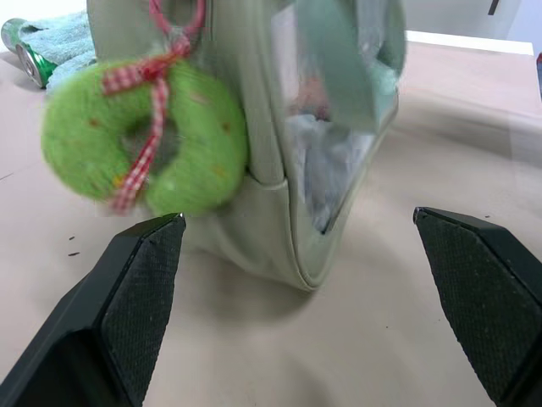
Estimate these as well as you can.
what is distance between the surface at column 211, row 123 and the green plush keychain at column 143, row 141

28 millimeters

what is distance between the surface at column 494, row 249 and the surface at column 517, row 269

6 millimeters

what is distance between the surface at column 60, row 159 and the surface at column 311, row 220

101 millimeters

